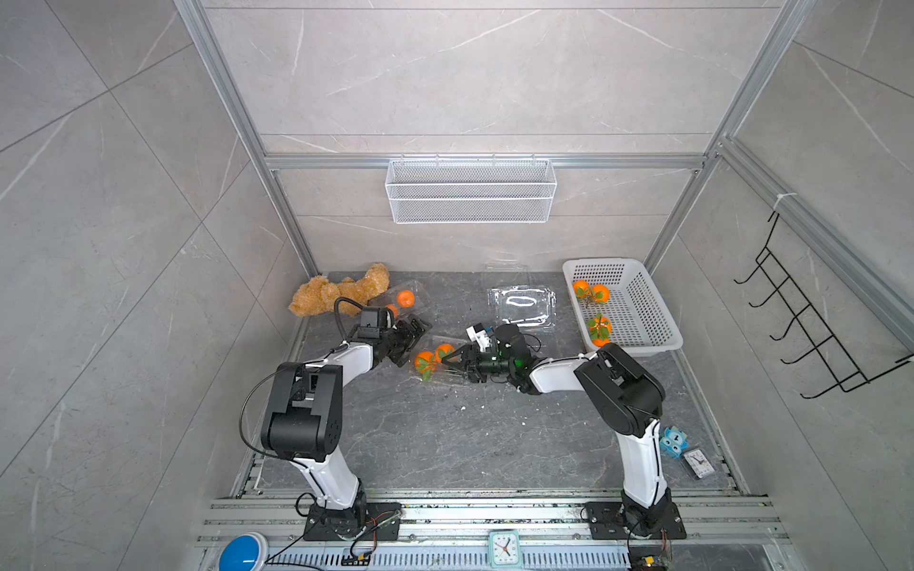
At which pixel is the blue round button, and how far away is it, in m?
(243, 552), 0.698 m
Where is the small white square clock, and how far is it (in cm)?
(698, 461), 81.3 cm
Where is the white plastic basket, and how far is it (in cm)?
(634, 305), 111.9 cm
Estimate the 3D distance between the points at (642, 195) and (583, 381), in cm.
73.8
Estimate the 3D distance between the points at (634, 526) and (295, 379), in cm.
67.7
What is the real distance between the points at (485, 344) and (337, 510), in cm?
47.6
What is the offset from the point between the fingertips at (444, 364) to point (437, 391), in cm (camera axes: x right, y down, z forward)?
-2.3, 8.2, 4.2
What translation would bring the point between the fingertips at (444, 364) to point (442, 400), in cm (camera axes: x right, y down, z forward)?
-0.7, 10.2, 2.5
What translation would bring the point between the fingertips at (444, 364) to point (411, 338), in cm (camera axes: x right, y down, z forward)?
-8.2, -7.3, -4.2
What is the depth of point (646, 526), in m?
0.659
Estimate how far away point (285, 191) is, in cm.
101.2
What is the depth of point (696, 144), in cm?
92.1
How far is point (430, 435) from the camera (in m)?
0.873
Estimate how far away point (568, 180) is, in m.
0.990
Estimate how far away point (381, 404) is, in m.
0.925
